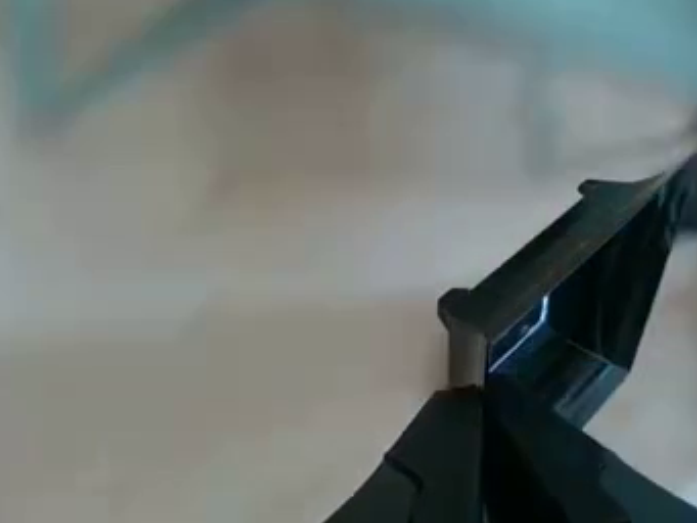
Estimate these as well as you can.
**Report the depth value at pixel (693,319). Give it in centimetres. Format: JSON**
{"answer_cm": 59}

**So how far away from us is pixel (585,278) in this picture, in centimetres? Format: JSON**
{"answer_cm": 13}

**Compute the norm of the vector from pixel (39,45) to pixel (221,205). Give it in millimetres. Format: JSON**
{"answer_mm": 86}

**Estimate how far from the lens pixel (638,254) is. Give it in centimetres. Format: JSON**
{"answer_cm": 13}

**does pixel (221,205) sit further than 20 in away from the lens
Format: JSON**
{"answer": false}

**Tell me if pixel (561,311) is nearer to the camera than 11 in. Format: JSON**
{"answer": true}

